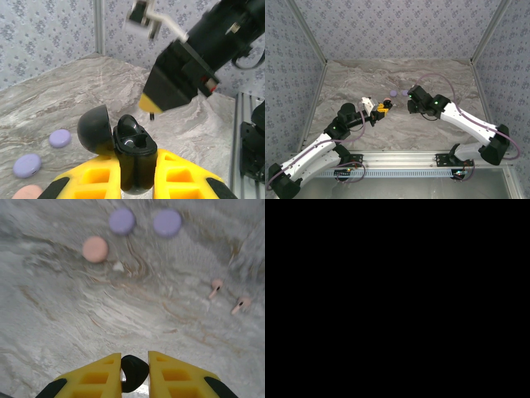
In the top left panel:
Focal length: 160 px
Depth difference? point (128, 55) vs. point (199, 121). 36.3 cm
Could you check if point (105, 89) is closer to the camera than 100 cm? yes
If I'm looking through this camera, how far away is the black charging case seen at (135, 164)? 7.3 cm
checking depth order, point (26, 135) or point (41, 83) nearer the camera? point (26, 135)
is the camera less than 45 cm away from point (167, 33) no
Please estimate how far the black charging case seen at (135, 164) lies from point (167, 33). 73.1 cm
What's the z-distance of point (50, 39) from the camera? 65.6 cm
